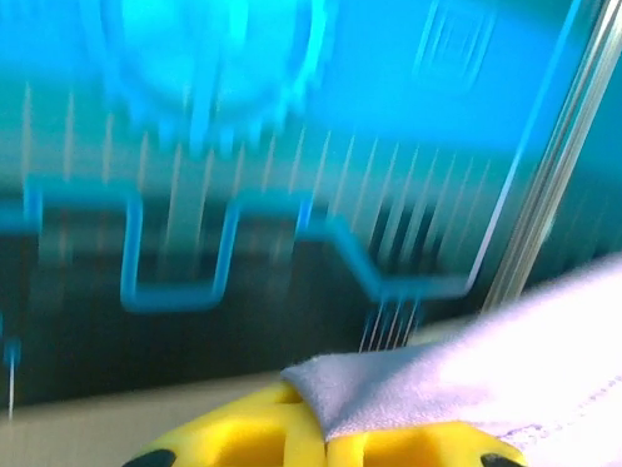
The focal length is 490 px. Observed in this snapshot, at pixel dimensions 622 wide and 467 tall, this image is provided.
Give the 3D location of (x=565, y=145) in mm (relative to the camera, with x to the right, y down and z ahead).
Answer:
(420, -145, 789)

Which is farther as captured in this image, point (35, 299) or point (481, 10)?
point (481, 10)

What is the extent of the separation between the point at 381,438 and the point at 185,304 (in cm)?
59.4

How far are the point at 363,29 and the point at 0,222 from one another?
0.46 meters

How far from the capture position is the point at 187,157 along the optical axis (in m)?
0.56

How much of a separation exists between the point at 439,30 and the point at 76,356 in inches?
24.37

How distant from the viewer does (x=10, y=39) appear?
44.0 cm

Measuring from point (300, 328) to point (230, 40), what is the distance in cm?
42.1

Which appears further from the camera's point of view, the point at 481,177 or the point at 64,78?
the point at 481,177

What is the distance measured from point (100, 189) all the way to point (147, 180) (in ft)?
0.16

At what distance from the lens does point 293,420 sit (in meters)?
0.07

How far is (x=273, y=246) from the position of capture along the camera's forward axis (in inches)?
25.98

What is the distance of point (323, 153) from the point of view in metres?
0.64

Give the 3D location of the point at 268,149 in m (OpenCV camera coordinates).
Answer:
(-0.052, -0.103, 0.599)

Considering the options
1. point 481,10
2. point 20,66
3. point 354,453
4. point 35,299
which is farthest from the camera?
point 481,10

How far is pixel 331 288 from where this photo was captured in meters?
0.74

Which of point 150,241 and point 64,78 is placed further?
point 150,241

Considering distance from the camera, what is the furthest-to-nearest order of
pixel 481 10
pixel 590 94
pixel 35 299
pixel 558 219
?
pixel 558 219 → pixel 590 94 → pixel 481 10 → pixel 35 299

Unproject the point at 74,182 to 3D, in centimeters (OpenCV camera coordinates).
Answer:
(-25.0, -5.4, 51.6)

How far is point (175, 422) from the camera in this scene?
634mm

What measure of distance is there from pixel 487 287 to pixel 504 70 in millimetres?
397

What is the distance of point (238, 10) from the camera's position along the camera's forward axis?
515mm

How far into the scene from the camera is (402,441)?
72 millimetres
